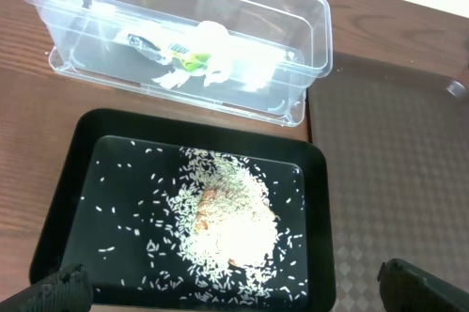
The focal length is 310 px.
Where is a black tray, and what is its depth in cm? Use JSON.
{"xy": [116, 134], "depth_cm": 34.6}
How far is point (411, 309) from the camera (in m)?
0.081
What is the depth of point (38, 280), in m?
0.247
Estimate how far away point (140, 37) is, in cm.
31.3
